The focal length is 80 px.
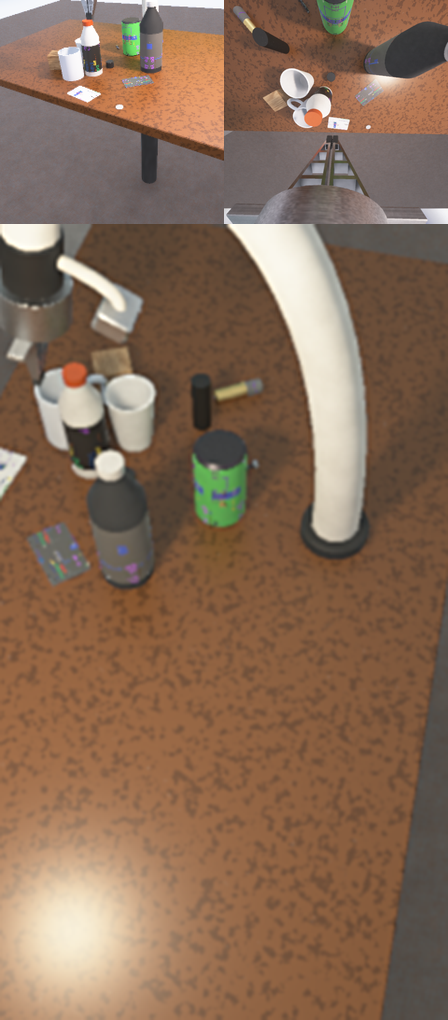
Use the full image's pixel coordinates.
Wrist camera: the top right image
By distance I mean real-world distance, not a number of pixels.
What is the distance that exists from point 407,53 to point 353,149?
5.772ft

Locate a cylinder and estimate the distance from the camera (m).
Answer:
[330, 76], 0.248 m

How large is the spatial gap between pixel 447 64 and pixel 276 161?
8.413ft

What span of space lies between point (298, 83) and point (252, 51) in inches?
5.87

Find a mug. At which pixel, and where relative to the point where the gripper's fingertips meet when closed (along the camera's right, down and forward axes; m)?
[299,113], offset (-0.114, -0.043, 0.127)

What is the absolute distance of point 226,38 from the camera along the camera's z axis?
0.223 meters

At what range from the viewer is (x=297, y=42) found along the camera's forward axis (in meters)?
0.228

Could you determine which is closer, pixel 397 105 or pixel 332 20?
pixel 332 20

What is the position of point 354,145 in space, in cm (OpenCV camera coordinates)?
(35.1, 65.3, 160.0)

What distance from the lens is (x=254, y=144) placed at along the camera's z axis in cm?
156.6

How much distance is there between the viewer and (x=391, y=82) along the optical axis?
27.6cm

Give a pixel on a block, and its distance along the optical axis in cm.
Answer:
(277, 99), 24.7 cm

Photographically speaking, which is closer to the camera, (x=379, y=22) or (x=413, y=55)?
(x=413, y=55)

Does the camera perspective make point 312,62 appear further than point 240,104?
No

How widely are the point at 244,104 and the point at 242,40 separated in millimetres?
203

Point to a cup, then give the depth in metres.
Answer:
[296,82], 0.249 metres

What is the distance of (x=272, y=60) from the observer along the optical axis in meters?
0.246

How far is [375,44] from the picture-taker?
0.755ft

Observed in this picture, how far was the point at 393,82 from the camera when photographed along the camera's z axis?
0.276m

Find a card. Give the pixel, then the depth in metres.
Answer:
[338,123], 0.348 metres

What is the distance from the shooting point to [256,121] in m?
0.341

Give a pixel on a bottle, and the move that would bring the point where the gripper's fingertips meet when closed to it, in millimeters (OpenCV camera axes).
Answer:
(318, 104), offset (-27, -59, 14)

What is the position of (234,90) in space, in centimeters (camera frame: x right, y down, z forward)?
(-34.8, -7.5, 28.5)
